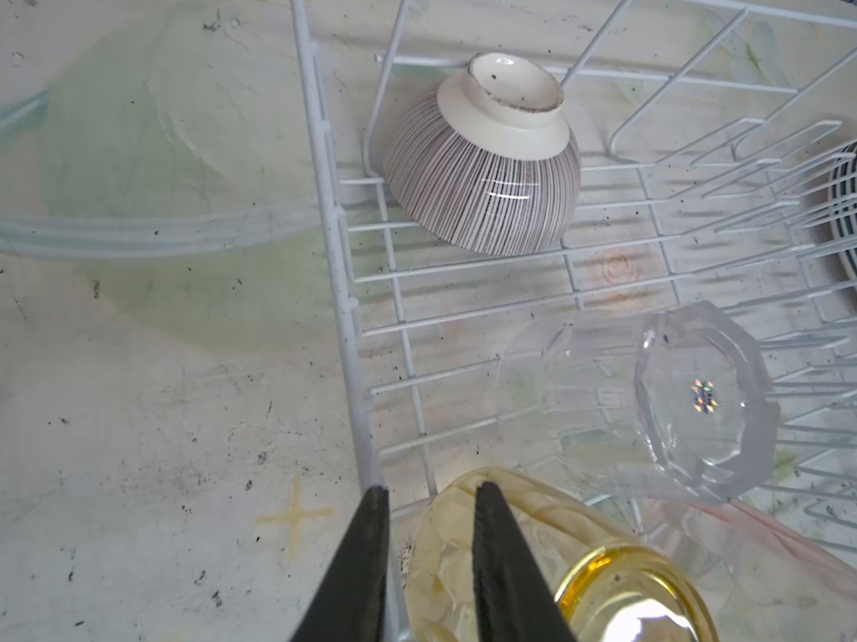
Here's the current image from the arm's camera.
Q: What does the bowl located at 482,163 measure across in cm? Roughly is fine.
A: 9 centimetres.
Q: Could you figure out which of the bowl located at 482,163 and the rack is farther away?
A: The rack.
